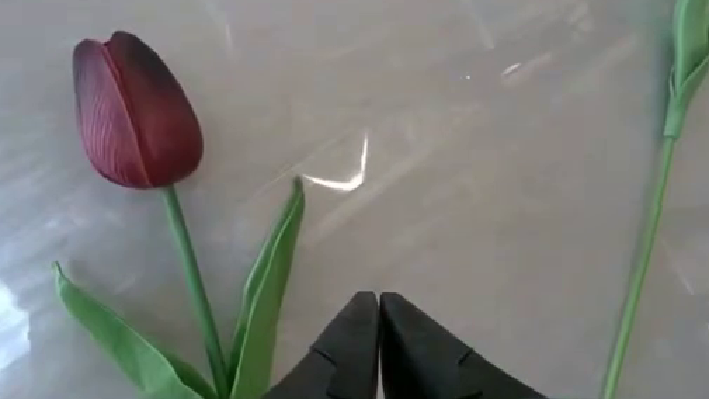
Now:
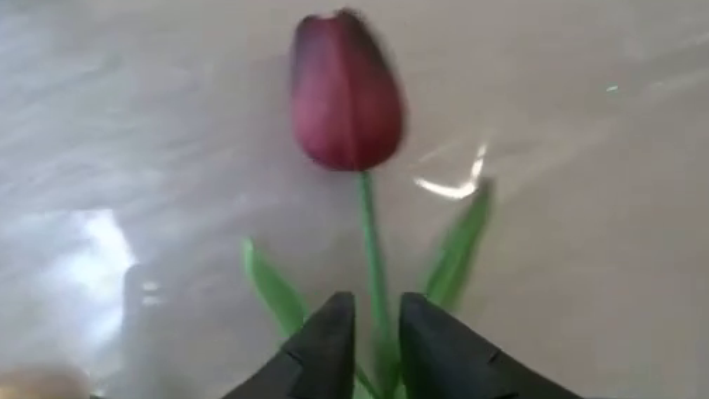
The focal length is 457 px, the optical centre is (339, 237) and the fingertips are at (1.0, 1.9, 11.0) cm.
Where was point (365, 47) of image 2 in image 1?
[145, 67]
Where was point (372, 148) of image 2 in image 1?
[167, 164]
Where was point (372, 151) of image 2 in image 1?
[168, 167]
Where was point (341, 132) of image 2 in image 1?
[132, 152]
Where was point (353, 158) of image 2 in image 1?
[146, 176]
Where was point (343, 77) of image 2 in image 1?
[123, 100]
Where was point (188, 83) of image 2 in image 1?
out of view
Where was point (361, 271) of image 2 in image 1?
[181, 286]
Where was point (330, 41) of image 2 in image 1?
[107, 65]
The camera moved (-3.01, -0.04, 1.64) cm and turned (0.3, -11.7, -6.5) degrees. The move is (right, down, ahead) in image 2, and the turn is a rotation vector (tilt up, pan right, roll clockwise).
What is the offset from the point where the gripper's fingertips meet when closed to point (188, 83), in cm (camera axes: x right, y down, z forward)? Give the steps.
In image 1: out of view, so can't triangulate
Depth by eye ≈ 14.4 cm
Right of the camera = (x - centre x) × depth / focal length = (188 - 339) × 14.4 / 457 = -4.8 cm
Down from the camera = (y - centre y) × depth / focal length = (83 - 237) × 14.4 / 457 = -4.9 cm
From the fingertips = (right, down, depth) - fingertips = (-4.8, -4.9, 14.4) - (1.0, 1.9, 11.0) = (-5.8, -6.8, 3.4) cm
Between the fingers? no
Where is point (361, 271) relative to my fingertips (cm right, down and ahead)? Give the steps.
In image 1: (181, 286)
Lens distortion: small
With the camera's turn undone = (181, 286) rotated by (-0.3, 11.7, 6.5) degrees = (275, 274)
Shift in x = 275 - 361 = -86 px
Pixels from centre = 275 - 339 = -64 px
Depth = (focal length × move right - pixels from centre × move ahead) / shift = (457 × (-3.01) - (-64) × 1.64) / (-86) = (-1375.57 - (-104.96)) / (-86) = -1270.61 / (-86) = 14.8 cm
Right of the camera = (x - centre x) × depth / focal length = (361 - 339) × 14.8 / 457 = 0.7 cm
Down from the camera = (y - centre y) × depth / focal length = (271 - 237) × 14.8 / 457 = 1.1 cm
From the fingertips = (right, down, depth) - fingertips = (0.7, 1.1, 14.8) - (1.0, 1.9, 11.0) = (-0.3, -0.8, 3.8) cm
Between the fingers? no
